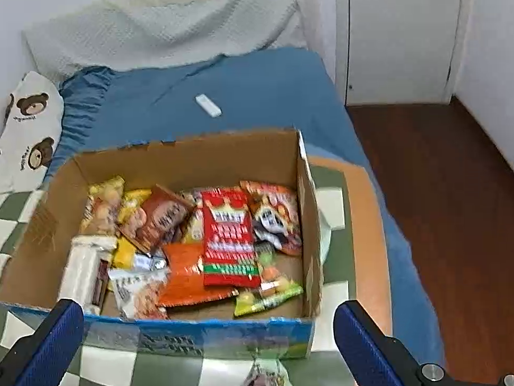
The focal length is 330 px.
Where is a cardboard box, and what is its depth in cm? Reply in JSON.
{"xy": [272, 156], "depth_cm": 41.8}
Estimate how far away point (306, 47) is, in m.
1.488
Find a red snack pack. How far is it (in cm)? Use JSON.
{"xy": [229, 235], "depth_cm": 35.8}
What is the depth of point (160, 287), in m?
0.351
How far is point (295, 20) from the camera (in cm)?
137.3
